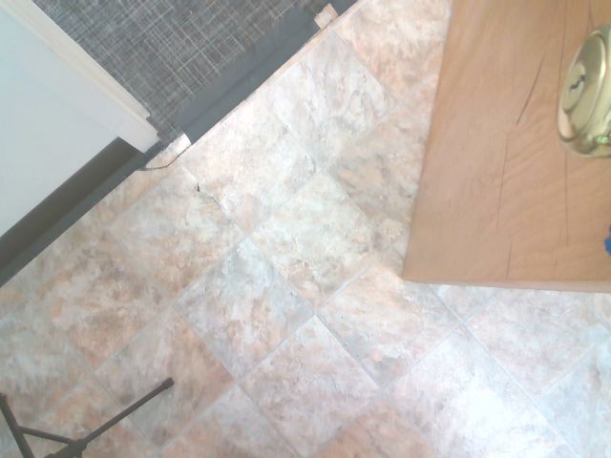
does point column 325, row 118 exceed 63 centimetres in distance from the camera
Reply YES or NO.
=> YES.
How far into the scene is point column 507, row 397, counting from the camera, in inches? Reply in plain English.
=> The distance from the camera to point column 507, row 397 is 43.1 inches.
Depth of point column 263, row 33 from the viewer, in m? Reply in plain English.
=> The distance from the camera to point column 263, row 33 is 1.177 metres.
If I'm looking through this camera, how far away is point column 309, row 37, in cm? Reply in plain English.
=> Point column 309, row 37 appears at a camera distance of 116.4 centimetres.
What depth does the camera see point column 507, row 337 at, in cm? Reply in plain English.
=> In camera coordinates, point column 507, row 337 has a depth of 110.2 centimetres.
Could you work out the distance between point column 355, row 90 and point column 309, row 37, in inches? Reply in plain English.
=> The Euclidean distance from point column 355, row 90 to point column 309, row 37 measures 5.6 inches.
